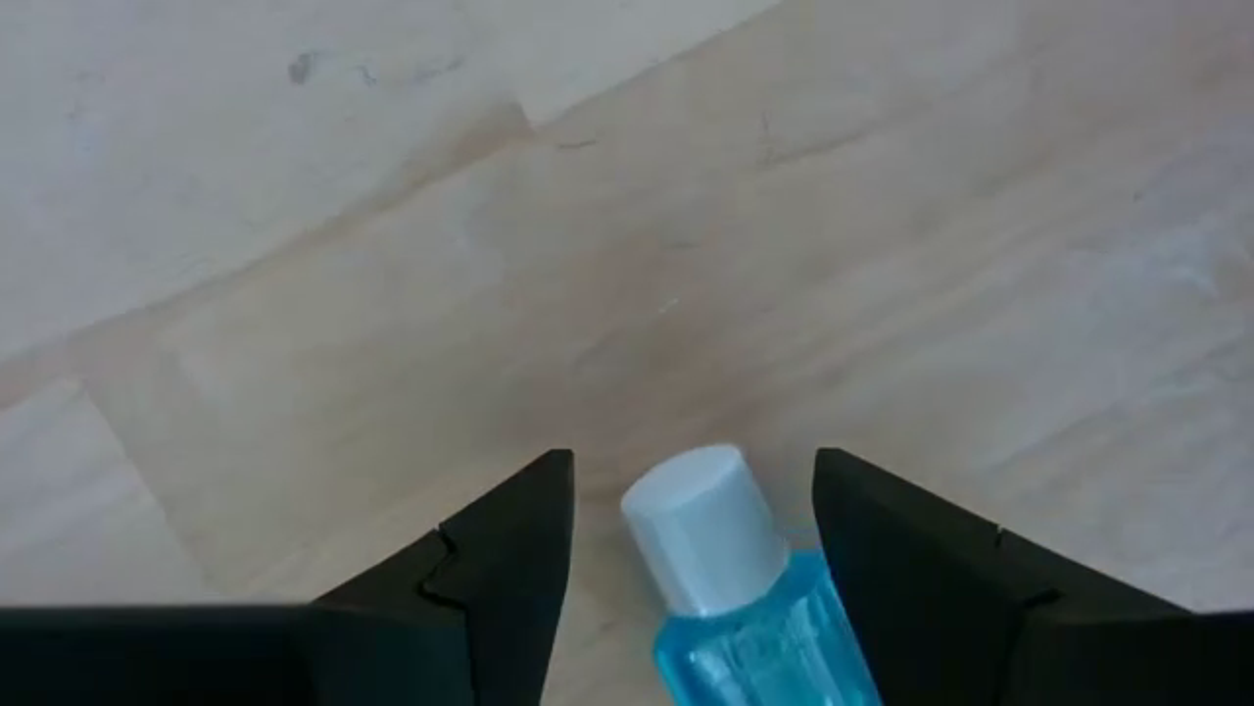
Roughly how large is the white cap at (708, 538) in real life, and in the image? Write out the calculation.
Actual size ≈ 2.8 cm
Edges: (669, 459), (742, 605)
Size in the image = sqrt((742 - 669)^2 + (605 - 459)^2) = 163 px
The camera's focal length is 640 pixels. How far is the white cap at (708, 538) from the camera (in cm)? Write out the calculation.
Distance from the camera = focal length * actual size / size in the image = 640 * 2.8 / 163 = 11.0 cm
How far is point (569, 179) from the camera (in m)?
0.107
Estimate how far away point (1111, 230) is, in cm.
11.0
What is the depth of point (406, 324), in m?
0.109
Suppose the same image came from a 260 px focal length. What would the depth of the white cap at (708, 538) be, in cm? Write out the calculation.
Distance from the camera = focal length * actual size / size in the image = 260 * 2.8 / 163 = 4.5 cm
